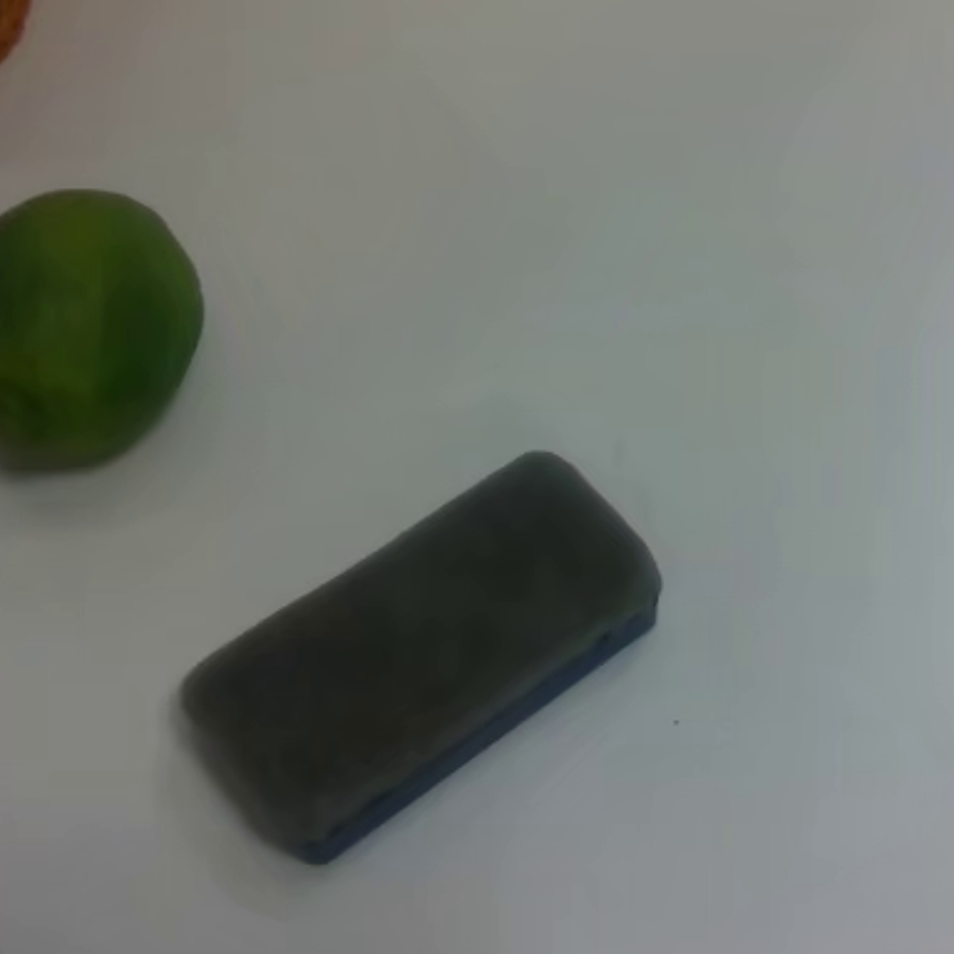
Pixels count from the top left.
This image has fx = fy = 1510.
If detections are sorted by top-left-origin y in ascending order, which comes first, the green fruit near (63, 324) or the sponge?
the green fruit

Reading this image like a line of English text, which would you reach first, the sponge or the green fruit near (63, 324)?
the green fruit

If the sponge's image x-coordinate (increasing rightward) were mistakenly reported using the green fruit near (63, 324)'s, would the value be too small or too large?
too small

